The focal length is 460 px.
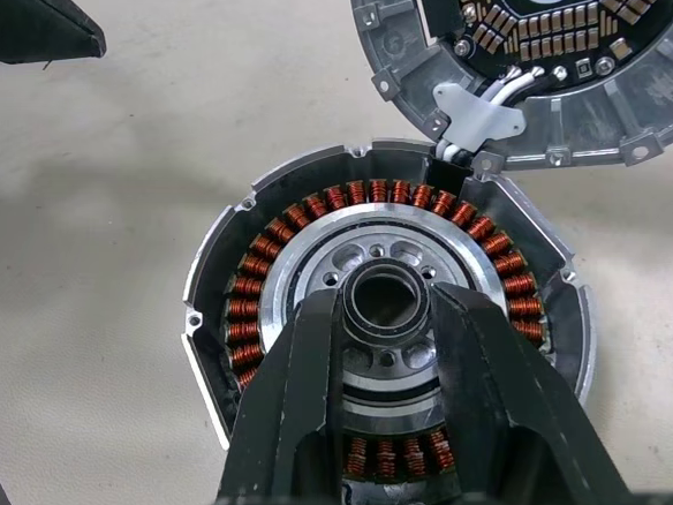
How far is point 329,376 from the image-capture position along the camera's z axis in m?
0.069

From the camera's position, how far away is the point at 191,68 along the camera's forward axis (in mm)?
191

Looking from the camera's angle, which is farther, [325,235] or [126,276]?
[126,276]

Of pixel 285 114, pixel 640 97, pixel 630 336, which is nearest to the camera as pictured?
pixel 640 97

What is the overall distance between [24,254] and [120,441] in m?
0.076

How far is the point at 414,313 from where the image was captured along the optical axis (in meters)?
0.105

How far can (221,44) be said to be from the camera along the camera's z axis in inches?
7.70

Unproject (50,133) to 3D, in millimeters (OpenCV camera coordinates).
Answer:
(-114, -48, 176)

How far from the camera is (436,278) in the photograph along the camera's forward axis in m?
0.107

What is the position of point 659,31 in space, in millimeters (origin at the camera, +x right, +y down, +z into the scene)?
(64, -44, 87)

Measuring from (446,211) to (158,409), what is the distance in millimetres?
97

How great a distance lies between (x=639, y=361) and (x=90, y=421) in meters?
0.155

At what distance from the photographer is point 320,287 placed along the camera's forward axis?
107 millimetres

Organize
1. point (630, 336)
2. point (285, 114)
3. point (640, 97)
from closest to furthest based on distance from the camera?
1. point (640, 97)
2. point (630, 336)
3. point (285, 114)

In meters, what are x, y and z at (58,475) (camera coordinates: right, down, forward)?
(-0.074, 0.060, 0.118)

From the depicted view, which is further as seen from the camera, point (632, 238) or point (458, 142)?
point (632, 238)

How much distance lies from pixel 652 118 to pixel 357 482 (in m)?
0.099

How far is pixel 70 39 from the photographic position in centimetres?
11.7

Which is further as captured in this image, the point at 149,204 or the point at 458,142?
the point at 149,204

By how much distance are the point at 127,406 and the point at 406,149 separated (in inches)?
4.19

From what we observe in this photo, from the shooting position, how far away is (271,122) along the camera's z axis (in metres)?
0.173

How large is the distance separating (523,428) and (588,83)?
0.077 meters

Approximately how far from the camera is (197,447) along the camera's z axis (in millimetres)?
121
